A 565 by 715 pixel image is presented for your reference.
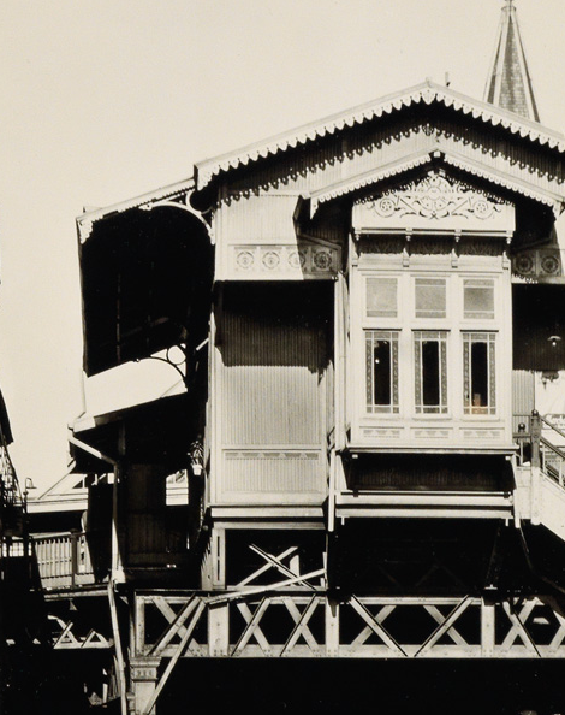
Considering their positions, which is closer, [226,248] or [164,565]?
[226,248]

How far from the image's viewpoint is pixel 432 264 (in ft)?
103

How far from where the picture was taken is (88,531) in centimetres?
4244

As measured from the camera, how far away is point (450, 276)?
31494 millimetres

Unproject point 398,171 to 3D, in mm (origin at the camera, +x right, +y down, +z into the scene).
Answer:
(2042, -3263, 31632)

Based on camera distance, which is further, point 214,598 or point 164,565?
point 164,565

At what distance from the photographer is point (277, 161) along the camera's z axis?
1303 inches

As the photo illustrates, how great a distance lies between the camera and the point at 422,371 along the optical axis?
31.0 m

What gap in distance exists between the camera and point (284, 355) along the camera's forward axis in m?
33.7

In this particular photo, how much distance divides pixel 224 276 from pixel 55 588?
1188cm

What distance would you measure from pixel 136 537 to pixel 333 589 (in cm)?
850

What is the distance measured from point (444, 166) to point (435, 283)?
2.09 metres

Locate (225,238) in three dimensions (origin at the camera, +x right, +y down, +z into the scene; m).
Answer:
(-1.04, -2.16, 32.95)

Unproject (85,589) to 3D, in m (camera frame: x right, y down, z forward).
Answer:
(-4.33, 5.09, 39.34)

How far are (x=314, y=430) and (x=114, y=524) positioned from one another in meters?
7.26

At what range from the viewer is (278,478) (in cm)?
3304

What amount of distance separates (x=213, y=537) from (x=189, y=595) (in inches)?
59.6

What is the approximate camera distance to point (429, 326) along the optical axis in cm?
3122

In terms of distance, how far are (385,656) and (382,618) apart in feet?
2.70

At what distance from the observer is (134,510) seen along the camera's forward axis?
39.8 m
